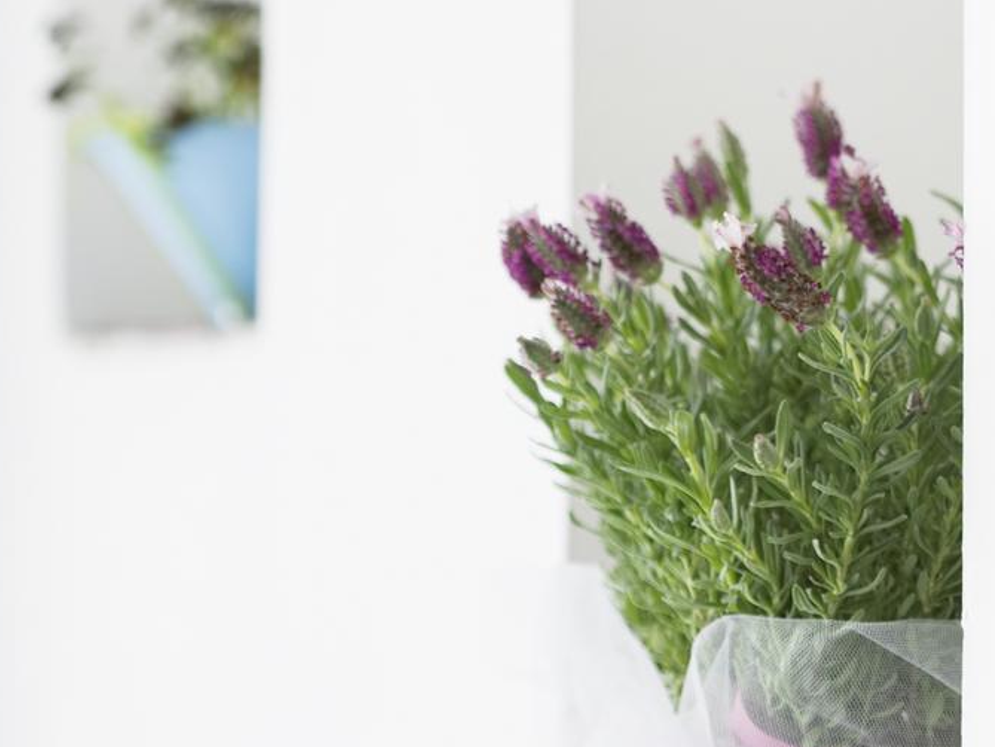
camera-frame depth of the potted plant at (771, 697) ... 897 millimeters
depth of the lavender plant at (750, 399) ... 937 millimeters
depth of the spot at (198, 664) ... 1272 millimeters
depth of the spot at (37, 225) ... 1404 millimeters
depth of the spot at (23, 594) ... 1411 millimeters
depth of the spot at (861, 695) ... 899 millimeters
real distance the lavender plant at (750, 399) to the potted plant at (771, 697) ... 96 millimeters
